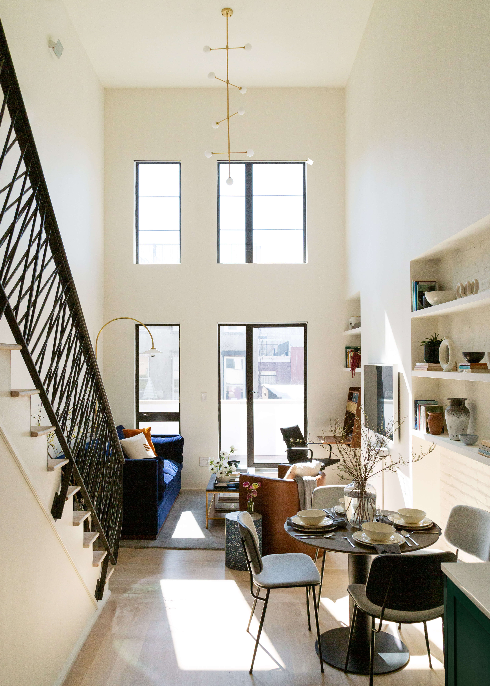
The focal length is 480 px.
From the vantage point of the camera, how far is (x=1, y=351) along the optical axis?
7.30 feet

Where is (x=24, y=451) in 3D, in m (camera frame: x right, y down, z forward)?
(-1.09, 0.54, 2.39)

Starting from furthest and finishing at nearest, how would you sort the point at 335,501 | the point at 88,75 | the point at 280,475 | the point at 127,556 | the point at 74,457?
the point at 88,75 > the point at 280,475 > the point at 127,556 > the point at 335,501 > the point at 74,457

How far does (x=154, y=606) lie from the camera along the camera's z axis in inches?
141

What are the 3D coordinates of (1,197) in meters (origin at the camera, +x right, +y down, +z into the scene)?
(-2.05, -1.23, 4.07)

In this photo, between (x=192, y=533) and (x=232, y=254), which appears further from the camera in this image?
(x=232, y=254)

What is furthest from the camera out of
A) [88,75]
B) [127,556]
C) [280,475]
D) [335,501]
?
[88,75]

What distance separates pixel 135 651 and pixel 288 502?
5.66ft

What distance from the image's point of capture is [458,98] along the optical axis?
10.3ft

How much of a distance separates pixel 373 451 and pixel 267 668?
7.99 ft

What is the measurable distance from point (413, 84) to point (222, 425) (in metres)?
4.90

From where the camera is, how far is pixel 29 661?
235cm

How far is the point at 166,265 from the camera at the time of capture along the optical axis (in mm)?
7043

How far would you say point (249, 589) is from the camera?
3842 millimetres

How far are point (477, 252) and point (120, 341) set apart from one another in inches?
199

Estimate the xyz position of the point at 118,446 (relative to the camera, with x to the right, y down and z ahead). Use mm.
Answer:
(-998, 817, 3801)

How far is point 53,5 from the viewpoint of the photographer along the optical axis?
17.0 feet

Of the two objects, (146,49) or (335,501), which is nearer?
(335,501)

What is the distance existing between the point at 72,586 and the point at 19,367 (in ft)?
6.88

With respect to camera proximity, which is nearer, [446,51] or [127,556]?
[446,51]

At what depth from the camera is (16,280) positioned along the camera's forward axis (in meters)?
4.42

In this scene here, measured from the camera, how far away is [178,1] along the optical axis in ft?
17.5

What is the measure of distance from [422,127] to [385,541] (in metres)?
3.08
